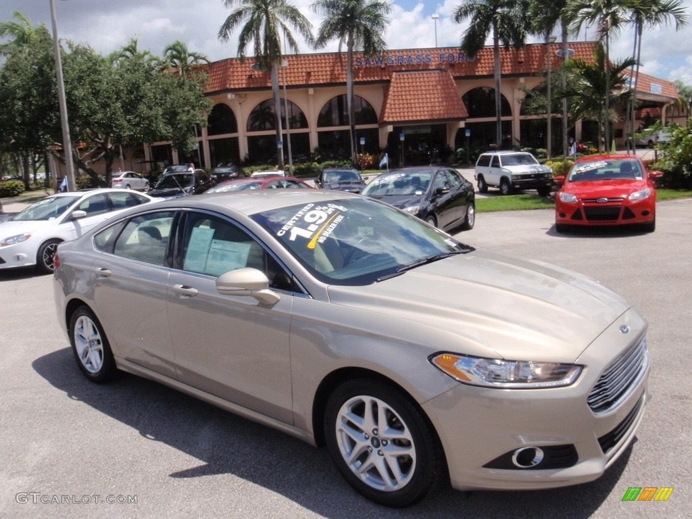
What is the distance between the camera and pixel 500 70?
145 ft

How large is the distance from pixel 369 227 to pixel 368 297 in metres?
1.05

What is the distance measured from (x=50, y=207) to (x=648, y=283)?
10.9 m

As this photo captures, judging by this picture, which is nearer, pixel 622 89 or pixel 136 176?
pixel 622 89

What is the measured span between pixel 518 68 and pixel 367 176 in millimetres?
16076

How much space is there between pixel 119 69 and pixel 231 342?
24496 millimetres

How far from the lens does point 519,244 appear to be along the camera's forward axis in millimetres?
11703

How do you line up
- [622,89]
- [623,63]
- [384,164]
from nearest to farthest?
[623,63]
[622,89]
[384,164]

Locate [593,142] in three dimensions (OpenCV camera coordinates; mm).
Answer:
(19007, -8998, 46750)

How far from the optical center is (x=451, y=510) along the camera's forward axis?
10.4ft

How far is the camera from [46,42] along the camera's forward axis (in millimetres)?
23172

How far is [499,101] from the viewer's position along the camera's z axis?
142 feet

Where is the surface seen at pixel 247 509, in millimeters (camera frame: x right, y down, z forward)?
(-533, 1358, 3305)

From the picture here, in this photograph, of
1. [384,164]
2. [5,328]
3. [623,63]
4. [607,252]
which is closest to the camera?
[5,328]

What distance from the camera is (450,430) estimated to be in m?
2.88

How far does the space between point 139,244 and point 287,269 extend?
1713 mm

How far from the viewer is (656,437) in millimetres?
3824

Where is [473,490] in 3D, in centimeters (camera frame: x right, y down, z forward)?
(65, 117, 309)

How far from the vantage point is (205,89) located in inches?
1774

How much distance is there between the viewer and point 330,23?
40.1 metres

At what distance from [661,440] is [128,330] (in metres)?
3.78

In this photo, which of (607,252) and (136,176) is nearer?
(607,252)

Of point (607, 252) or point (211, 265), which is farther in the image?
point (607, 252)
